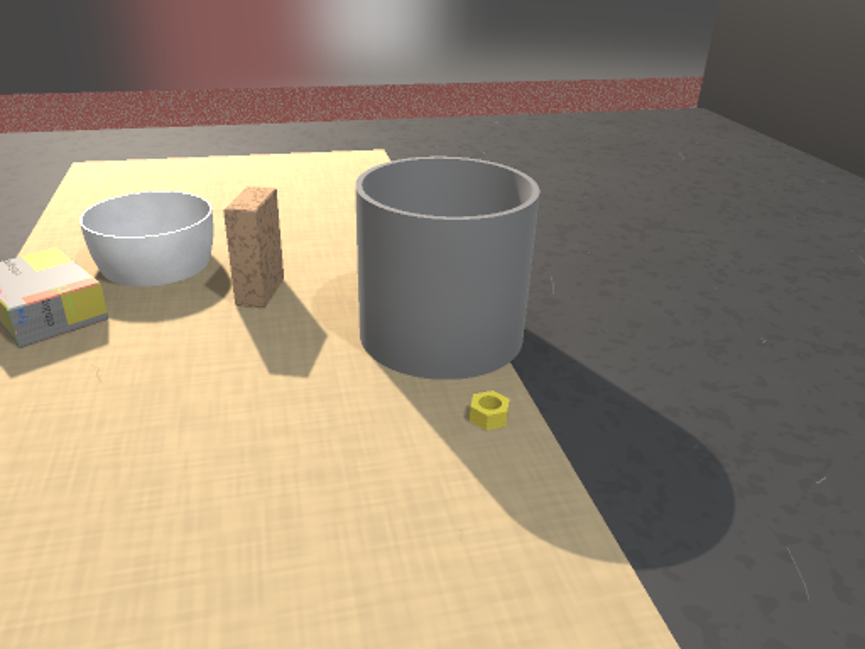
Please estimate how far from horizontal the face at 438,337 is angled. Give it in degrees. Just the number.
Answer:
90
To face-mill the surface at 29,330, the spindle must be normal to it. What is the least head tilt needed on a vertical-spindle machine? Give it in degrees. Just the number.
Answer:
90
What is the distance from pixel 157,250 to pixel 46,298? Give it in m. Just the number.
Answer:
0.066
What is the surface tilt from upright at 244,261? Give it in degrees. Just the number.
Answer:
0
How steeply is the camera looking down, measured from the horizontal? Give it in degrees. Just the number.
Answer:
30
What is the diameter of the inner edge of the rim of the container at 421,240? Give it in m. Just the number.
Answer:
0.080
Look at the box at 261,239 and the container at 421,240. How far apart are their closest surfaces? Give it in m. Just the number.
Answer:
0.056
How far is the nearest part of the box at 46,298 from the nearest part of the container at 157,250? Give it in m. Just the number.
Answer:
0.013
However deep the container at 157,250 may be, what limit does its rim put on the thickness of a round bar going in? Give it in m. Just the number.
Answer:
0.071
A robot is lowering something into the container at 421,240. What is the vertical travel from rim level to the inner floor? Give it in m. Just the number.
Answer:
0.078
